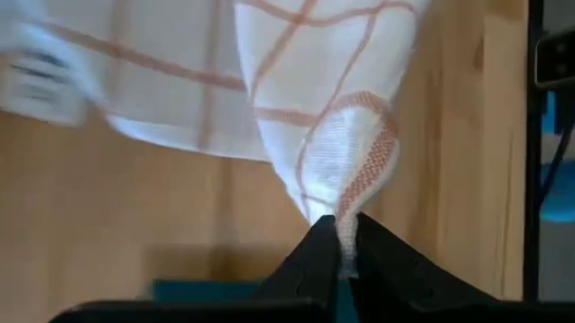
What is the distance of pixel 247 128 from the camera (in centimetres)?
23.0

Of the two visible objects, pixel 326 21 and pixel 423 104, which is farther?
pixel 423 104

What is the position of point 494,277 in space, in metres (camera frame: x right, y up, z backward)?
(0.180, -0.101, -0.292)

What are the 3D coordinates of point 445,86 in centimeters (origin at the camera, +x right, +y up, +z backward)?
(13.1, 6.2, -28.2)

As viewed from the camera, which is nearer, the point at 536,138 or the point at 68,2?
the point at 68,2

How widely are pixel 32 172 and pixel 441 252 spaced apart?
281 millimetres

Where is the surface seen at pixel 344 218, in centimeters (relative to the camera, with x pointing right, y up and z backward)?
(1.5, -1.5, -9.4)

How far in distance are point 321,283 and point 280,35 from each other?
0.159 meters

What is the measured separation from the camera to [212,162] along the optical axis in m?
0.227

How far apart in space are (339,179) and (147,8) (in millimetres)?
173

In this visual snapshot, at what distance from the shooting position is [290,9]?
19.7cm

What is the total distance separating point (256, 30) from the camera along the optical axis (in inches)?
7.77

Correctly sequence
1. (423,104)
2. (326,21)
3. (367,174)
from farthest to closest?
(423,104) → (326,21) → (367,174)

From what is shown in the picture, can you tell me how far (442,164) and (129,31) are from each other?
240 millimetres

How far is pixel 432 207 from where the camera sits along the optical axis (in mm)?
275

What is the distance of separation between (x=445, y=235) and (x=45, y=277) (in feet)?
0.892

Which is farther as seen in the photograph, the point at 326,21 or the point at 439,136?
the point at 439,136

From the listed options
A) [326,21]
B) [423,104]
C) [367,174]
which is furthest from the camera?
[423,104]

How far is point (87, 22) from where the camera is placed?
0.204 m

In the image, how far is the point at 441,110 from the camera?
0.280 m

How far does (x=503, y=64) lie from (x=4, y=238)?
1.246ft

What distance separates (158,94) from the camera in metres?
0.215

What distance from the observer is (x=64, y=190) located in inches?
8.01
